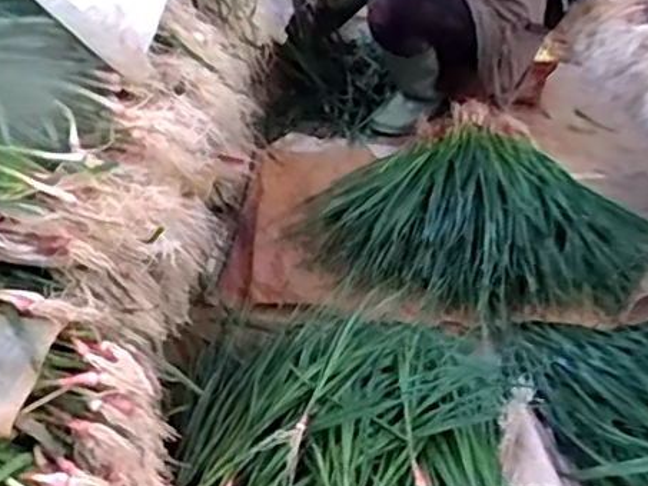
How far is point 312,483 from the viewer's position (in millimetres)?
917

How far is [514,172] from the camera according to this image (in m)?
1.553

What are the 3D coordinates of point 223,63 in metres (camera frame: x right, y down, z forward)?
(-0.139, -0.248, 1.104)

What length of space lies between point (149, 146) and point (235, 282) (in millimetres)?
517

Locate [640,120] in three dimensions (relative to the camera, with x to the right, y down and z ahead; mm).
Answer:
(770, -298, 1937)

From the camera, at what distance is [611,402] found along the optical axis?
3.697 feet

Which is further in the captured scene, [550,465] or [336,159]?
[336,159]

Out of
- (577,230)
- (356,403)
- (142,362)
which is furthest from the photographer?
(577,230)

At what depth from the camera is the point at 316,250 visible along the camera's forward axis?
149.1 centimetres

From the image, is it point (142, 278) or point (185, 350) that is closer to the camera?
point (142, 278)

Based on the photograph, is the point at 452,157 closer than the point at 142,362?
No

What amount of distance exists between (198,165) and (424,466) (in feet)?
1.532

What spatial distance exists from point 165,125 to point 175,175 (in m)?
0.069

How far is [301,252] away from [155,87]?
1.885 ft

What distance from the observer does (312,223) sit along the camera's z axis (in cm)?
155.3

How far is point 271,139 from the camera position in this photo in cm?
178.8

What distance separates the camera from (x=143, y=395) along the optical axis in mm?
842

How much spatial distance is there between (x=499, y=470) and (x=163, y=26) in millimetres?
717

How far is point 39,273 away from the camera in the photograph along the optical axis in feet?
2.922

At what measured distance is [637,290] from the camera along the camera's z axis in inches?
54.21

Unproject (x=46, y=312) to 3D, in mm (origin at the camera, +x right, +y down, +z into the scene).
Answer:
(-288, 72, 824)

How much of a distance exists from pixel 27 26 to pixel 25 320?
345 mm

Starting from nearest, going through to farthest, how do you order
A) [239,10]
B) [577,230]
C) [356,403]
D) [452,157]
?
1. [356,403]
2. [239,10]
3. [577,230]
4. [452,157]
